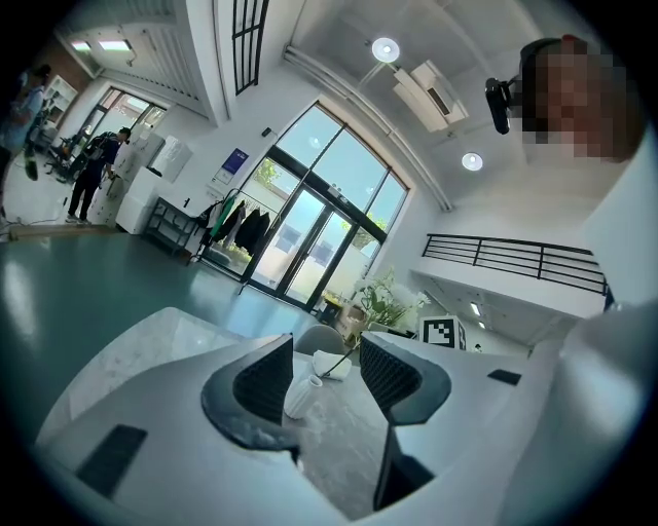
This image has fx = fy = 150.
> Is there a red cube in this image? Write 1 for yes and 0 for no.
0
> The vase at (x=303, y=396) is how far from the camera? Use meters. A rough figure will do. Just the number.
0.3
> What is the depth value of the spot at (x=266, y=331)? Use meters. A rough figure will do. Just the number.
2.0
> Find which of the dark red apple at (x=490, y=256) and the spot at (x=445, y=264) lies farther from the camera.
Can't see any dark red apple.
